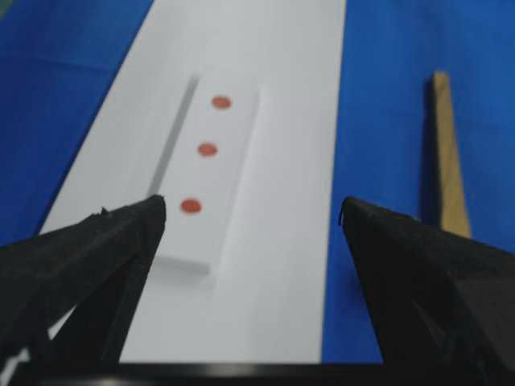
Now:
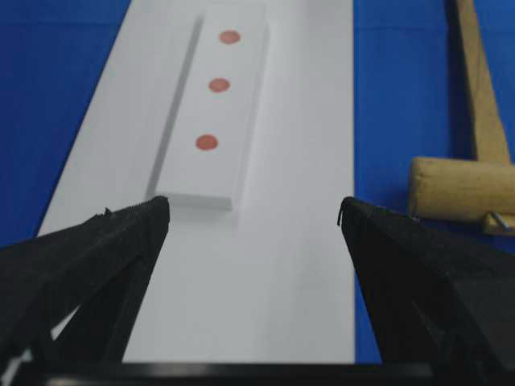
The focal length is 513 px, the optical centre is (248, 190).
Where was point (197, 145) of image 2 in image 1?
[181, 208]
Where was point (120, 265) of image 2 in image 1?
on the gripper
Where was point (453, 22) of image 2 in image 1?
[430, 109]
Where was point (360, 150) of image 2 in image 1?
[335, 227]
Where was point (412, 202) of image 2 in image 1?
hidden
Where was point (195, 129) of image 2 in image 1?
[181, 191]
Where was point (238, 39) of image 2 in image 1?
[230, 105]
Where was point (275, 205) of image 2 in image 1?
[251, 274]
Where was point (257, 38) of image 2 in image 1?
[247, 106]
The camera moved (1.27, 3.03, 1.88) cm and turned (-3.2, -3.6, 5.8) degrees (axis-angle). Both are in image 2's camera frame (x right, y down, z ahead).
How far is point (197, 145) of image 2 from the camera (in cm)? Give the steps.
In image 1: (181, 208)
Lens distortion: small
Corrected for the turn = (181, 208) rotated by (3.2, 3.6, -5.8) degrees = (214, 184)
Shift in y = 184 − 145 = 39 px
Pixels from centre = 184 − 190 = -6 px
Depth = (focal length × move down − pixels from centre × move ahead) ÷ shift = (513 × 3.03 − (-6) × 1.88) ÷ 39 = (1554.39 − (-11.28)) ÷ 39 = 1565.67 ÷ 39 = 40.1 cm
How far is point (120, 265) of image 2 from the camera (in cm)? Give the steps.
In image 1: it moves with the camera, so can't triangulate
Depth ≈ 12.5 cm
